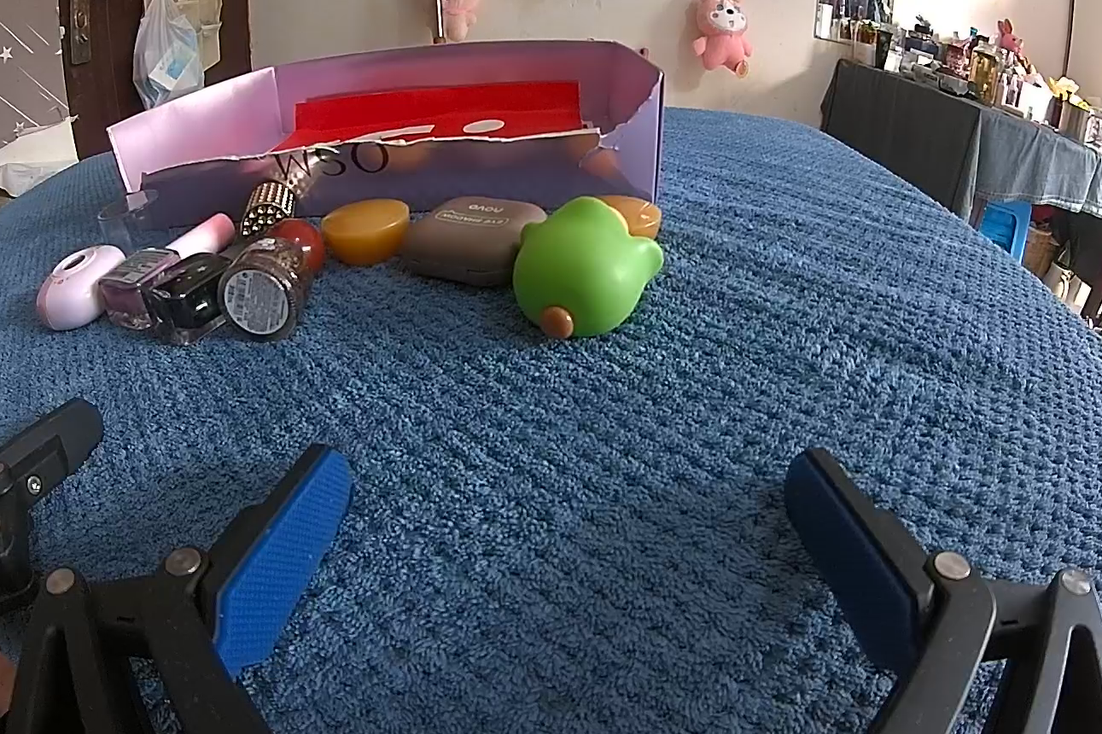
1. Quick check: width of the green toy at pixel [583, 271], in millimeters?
Something like 43 mm.
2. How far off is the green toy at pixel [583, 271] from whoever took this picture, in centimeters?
Roughly 14.8 cm.
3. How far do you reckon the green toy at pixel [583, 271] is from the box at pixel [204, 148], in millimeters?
Just about 328 mm.
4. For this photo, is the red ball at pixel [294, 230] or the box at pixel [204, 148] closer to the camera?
Closer: the red ball
